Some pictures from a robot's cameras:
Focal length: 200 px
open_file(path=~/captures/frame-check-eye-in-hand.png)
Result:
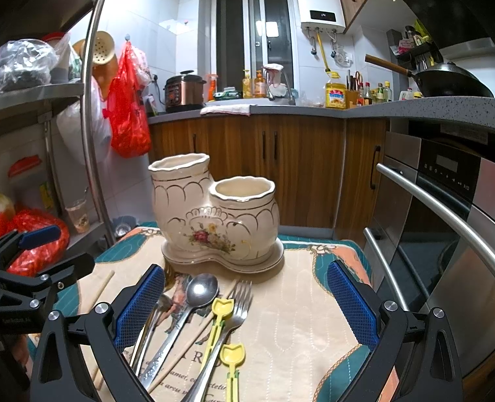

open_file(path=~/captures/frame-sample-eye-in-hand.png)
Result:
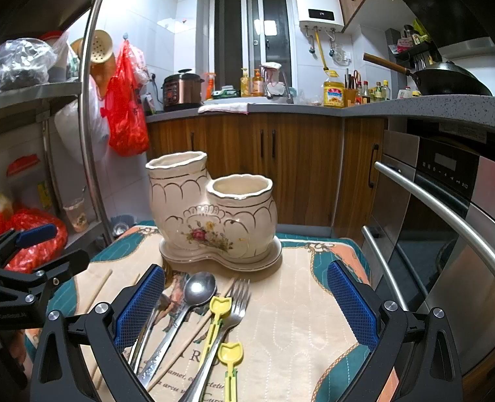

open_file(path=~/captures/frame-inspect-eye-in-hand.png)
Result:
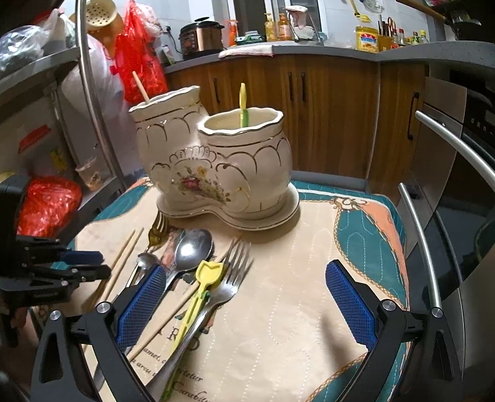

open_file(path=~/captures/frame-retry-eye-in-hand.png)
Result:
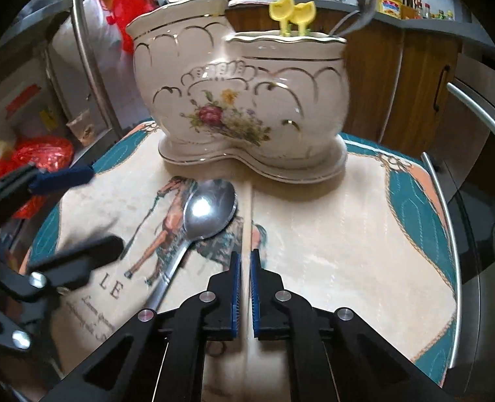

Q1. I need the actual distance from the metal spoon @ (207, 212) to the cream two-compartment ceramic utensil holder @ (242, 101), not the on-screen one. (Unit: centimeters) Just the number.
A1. 8.0

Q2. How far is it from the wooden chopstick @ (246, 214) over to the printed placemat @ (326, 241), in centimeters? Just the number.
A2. 6.2

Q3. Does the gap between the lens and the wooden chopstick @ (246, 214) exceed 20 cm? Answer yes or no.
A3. no

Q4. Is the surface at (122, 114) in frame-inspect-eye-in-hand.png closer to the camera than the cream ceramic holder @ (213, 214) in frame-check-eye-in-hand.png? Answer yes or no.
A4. no

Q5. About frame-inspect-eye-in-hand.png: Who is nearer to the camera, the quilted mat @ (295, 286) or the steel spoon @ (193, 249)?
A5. quilted mat

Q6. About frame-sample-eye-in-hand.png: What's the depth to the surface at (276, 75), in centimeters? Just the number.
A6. 119.3

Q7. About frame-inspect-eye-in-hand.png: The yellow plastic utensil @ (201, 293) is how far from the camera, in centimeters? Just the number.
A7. 15.7

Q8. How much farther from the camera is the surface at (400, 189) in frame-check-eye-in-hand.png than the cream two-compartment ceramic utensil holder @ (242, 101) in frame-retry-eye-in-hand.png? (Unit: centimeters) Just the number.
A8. 29.7

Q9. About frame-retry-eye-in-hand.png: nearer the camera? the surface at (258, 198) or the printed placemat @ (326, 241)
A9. printed placemat @ (326, 241)

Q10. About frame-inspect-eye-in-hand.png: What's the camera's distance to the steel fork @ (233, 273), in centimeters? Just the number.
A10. 17.9

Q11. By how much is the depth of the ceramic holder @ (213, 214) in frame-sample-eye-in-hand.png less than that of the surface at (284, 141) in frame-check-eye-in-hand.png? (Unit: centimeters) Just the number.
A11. 78.7

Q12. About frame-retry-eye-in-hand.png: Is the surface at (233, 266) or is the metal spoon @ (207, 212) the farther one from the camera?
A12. metal spoon @ (207, 212)

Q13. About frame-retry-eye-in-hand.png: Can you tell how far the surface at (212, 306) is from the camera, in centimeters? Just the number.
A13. 7.3

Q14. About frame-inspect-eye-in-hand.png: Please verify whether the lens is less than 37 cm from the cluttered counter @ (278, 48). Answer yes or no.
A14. no

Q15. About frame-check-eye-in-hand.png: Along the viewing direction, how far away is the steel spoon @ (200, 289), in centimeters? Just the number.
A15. 22.3

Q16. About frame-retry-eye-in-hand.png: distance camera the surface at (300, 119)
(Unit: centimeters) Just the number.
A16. 10.8

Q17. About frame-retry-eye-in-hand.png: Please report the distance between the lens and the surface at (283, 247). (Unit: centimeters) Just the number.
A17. 13.0

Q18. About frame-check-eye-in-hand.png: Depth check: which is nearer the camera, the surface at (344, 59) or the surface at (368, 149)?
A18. surface at (368, 149)

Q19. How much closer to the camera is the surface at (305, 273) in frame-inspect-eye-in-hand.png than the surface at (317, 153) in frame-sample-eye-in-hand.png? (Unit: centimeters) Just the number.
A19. 84.2

